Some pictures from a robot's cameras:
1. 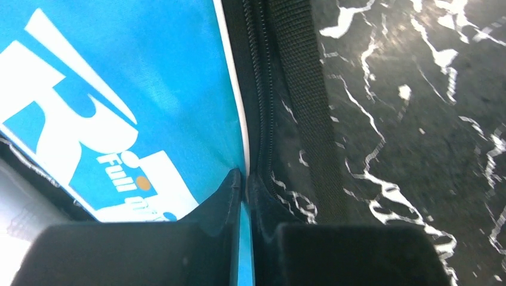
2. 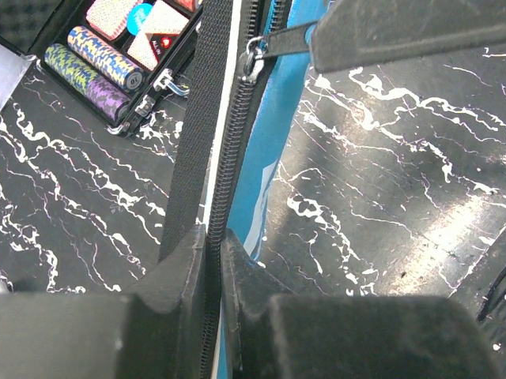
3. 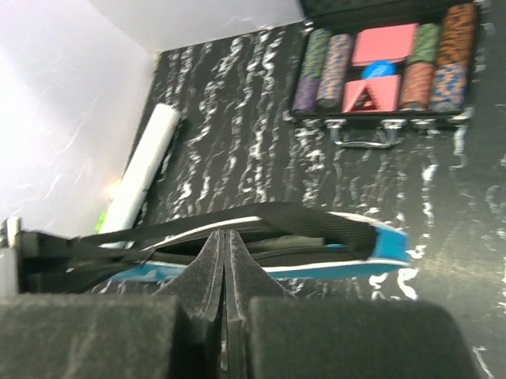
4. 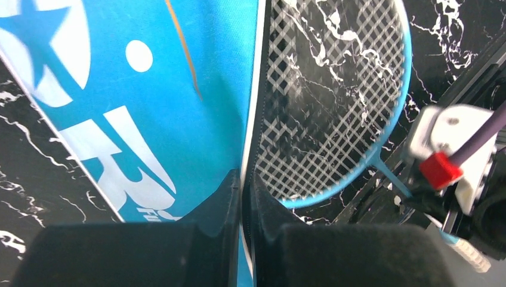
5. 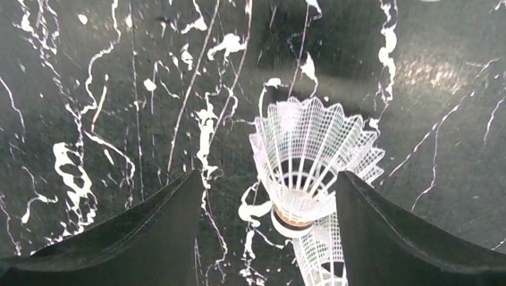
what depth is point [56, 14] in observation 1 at The camera is 12.9 cm from point [56, 14] in observation 1.
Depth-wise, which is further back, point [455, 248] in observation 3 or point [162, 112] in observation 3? It's point [162, 112] in observation 3.
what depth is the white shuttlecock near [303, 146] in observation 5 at 21.8 cm, roughly.
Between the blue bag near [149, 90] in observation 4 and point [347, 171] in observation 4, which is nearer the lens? Going with the blue bag near [149, 90] in observation 4.
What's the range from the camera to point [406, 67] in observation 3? It's 58.6 cm away.
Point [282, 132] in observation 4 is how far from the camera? Somewhere near 31.9 cm.
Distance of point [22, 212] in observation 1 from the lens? Roughly 20.5 cm from the viewpoint.
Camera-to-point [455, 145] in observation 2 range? Estimated at 40.7 cm.
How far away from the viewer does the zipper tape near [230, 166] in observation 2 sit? The depth is 12.0 cm.
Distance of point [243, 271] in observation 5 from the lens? It's roughly 28.5 cm from the lens.
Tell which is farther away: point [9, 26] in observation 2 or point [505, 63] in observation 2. It's point [9, 26] in observation 2.
